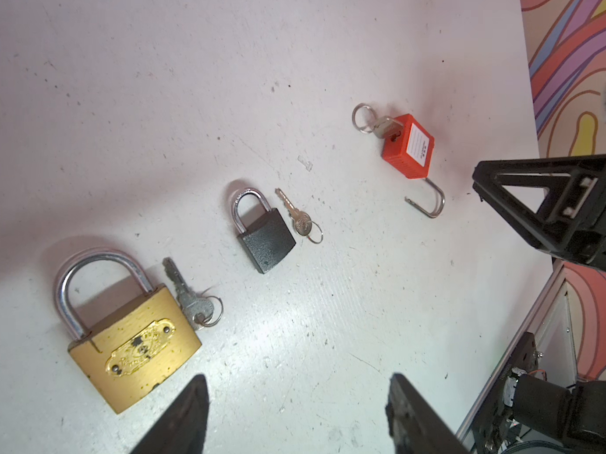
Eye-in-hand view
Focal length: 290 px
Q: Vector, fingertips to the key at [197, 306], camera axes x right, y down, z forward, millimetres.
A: (-59, -6, 81)
